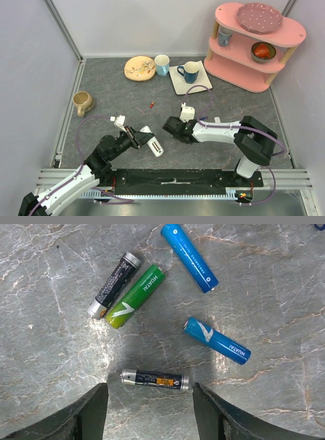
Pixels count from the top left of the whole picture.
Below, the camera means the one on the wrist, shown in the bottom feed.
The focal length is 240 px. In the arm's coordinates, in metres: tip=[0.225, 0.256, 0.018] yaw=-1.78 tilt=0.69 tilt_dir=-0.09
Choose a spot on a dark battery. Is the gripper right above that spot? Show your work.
Dark battery: pixel (154, 380)
Spot straight below the gripper: (149, 390)
Offset right in the picture ≈ 0.003 m
Offset up in the picture ≈ 0.007 m
Picture right, in the arm's axes = (cos(yaw), sin(yaw)) = (cos(-1.78), sin(-1.78)) = (-0.208, -0.978)
Picture up, in the arm's axes = (-sin(yaw), cos(yaw)) = (0.978, -0.208)
Move = offset right × picture right + offset up × picture up = 0.003 × (-0.208, -0.978) + 0.007 × (0.978, -0.208) = (0.006, -0.004) m
Goal = tip + move = (0.225, 0.256) + (0.006, -0.004) = (0.231, 0.252) m
Distance to move = √(0.006² + (-0.004)²) = 0.007 m
Lined up (within 0.02 m)? 0.007 < 0.02, so yes
